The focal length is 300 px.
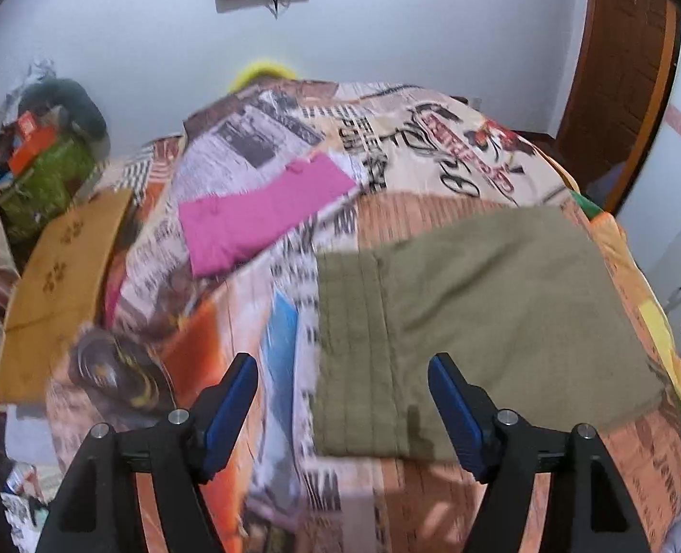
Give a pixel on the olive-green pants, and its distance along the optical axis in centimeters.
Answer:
(481,319), 21.3 centimeters

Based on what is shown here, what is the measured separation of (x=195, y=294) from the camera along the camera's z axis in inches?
12.66

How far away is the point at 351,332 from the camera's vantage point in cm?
20.4

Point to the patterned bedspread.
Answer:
(389, 491)

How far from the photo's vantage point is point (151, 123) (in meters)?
1.117

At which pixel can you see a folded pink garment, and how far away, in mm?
(260, 218), 394 mm

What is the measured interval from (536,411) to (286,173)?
462 millimetres

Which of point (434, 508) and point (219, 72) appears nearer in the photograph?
point (434, 508)

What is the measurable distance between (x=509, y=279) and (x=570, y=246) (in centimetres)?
14.9

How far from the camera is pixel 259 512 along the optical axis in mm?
169

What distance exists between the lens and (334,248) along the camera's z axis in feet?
1.078

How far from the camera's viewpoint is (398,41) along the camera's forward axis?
113.5cm

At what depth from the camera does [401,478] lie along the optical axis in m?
0.150

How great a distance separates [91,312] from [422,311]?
1.578ft

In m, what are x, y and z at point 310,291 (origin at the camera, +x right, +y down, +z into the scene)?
(-0.030, 0.015, 0.287)

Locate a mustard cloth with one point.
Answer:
[63,285]

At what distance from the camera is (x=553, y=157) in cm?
164.3

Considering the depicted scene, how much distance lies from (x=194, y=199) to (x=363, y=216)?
11.94 inches

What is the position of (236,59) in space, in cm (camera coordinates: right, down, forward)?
(-48.7, -101.6, 103.5)

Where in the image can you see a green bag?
[49,180]

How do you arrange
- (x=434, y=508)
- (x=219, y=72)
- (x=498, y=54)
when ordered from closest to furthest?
(x=434, y=508) < (x=219, y=72) < (x=498, y=54)

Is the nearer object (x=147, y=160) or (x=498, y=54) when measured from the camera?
(x=147, y=160)
